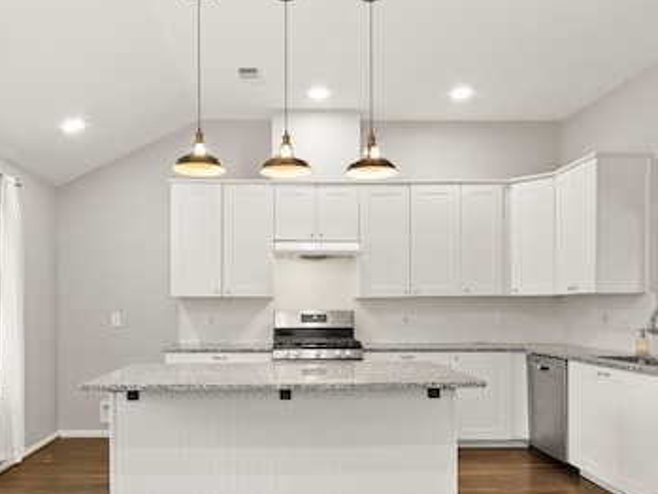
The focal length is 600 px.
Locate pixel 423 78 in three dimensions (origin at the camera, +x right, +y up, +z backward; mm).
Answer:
(736, 1321, -4950)

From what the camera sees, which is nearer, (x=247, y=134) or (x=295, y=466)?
(x=295, y=466)

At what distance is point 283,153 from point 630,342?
3.24 m

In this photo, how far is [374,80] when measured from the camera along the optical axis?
4.96 metres

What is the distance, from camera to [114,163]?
229 inches

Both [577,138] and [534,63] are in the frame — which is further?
[577,138]

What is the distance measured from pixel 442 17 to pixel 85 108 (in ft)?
8.71

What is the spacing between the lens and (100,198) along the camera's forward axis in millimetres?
5791

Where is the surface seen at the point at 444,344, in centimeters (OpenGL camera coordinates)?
(109, -94, -571)

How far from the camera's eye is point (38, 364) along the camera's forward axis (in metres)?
5.17

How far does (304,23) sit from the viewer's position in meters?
4.00

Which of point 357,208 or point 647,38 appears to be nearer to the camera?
point 647,38

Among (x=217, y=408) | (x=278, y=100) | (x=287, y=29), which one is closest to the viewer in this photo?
(x=217, y=408)

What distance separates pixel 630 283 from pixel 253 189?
10.5 ft

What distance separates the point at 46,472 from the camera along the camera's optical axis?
171 inches

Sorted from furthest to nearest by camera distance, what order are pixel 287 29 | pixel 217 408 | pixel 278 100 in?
pixel 278 100 → pixel 287 29 → pixel 217 408

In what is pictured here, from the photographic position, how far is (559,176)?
207 inches

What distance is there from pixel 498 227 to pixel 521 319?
0.96m

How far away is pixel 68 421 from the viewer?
5541 mm

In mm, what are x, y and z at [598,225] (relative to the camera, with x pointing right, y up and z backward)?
(2040, 146, -4704)

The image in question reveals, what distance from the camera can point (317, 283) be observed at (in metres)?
5.76

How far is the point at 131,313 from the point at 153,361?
1.68ft

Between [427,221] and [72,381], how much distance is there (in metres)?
3.73
